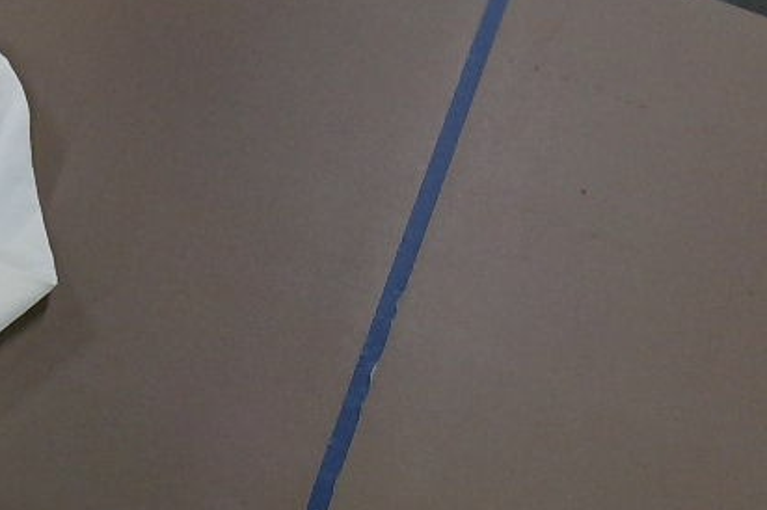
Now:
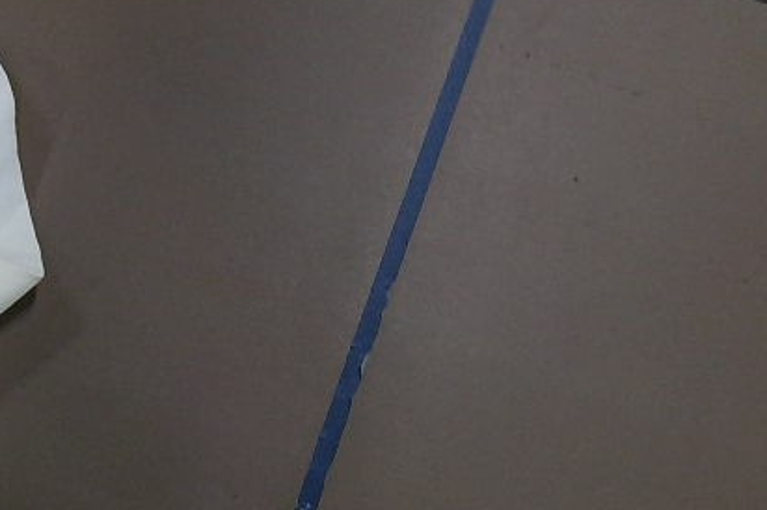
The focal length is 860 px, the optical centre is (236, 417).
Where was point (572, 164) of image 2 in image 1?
[580, 177]
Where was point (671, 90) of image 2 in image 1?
[678, 104]
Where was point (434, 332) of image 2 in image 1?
[442, 341]
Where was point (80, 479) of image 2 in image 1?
[92, 484]
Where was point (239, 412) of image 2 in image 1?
[249, 419]
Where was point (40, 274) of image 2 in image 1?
[53, 282]
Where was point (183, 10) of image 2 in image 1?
[196, 22]
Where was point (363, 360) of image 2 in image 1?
[373, 368]
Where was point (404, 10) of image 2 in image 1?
[415, 23]
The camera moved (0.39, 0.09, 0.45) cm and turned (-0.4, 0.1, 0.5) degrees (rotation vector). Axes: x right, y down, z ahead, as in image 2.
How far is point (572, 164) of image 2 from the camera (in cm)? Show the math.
In image 1: (580, 177)
Lens distortion: small
Without the rotation = (580, 177) rotated by (0.4, -0.1, -0.5) degrees = (577, 168)
Disparity in x = 577 - 572 = 5 px, too small to triangulate
Depth ≈ 44.3 cm
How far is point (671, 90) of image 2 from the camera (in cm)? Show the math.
In image 1: (678, 104)
Lens distortion: small
Without the rotation = (678, 104) rotated by (0.4, -0.1, -0.5) degrees = (674, 94)
Disparity in y = 94 - 90 = 4 px, too small to triangulate
Depth ≈ 45.3 cm
